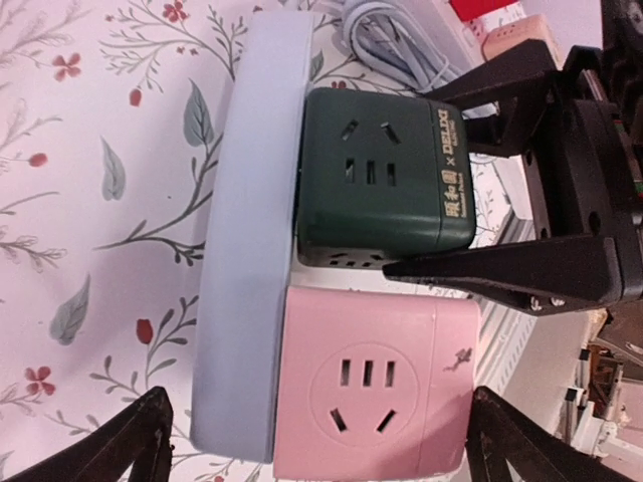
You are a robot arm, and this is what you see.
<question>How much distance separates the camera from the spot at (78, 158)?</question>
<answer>11.3 cm</answer>
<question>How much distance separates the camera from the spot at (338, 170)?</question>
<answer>10.1 cm</answer>
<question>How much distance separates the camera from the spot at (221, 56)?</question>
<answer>14.7 cm</answer>
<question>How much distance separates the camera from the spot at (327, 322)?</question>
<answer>9.0 cm</answer>
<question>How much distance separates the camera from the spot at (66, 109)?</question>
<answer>10.8 cm</answer>
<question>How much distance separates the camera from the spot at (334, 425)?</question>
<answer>8.4 cm</answer>
